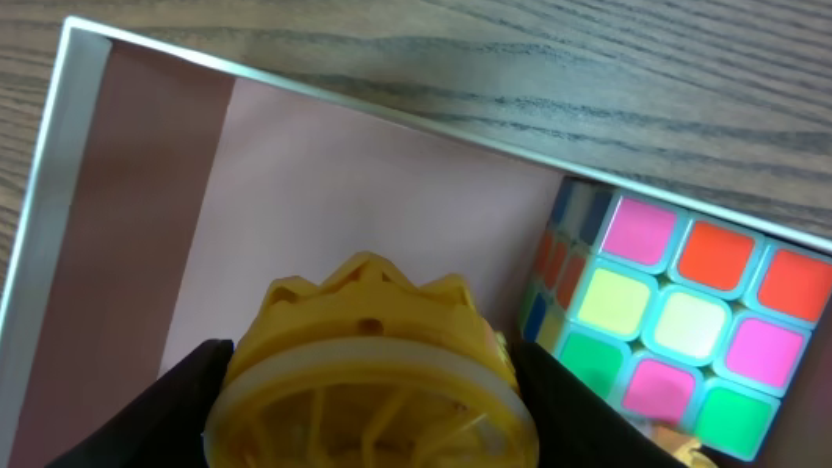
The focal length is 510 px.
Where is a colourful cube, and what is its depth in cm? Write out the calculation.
Location: (757, 360)
Edges: (729, 339), (796, 366)
Span in pixels = sqrt((796 - 729)^2 + (366 - 339)^2) = 72 px
True span ≈ 1.7 cm
Distance = focal length * true span / span in pixels = 510 * 1.7 / 72 = 12.0 cm
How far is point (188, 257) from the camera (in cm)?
20.9
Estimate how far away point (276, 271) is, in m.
0.20
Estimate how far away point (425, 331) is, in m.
0.07
